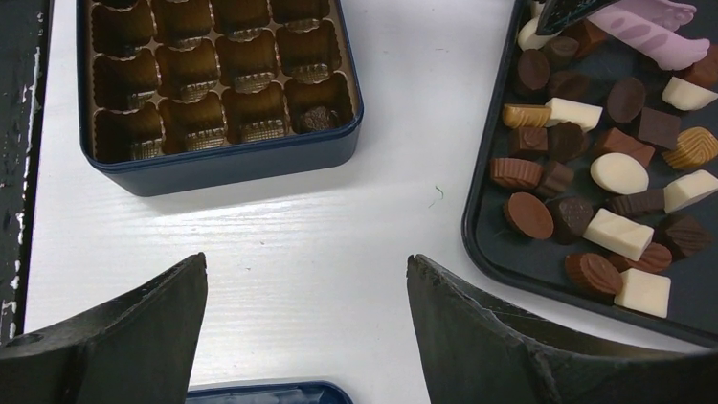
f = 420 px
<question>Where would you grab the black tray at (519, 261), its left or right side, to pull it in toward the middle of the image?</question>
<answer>left</answer>
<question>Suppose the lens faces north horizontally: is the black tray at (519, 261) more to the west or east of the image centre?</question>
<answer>east</answer>
